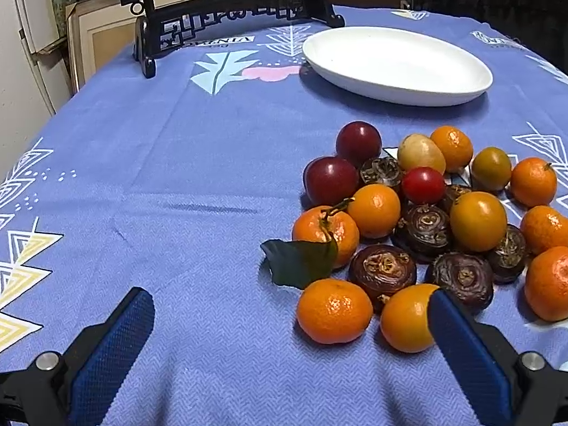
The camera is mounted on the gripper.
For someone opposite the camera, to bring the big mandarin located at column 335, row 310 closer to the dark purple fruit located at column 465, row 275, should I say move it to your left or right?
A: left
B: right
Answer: A
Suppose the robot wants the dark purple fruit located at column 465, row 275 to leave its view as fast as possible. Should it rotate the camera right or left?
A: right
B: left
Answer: B
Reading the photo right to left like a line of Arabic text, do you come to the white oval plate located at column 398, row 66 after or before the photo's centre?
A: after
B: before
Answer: B
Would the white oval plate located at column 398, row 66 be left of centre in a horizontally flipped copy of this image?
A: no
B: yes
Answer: B
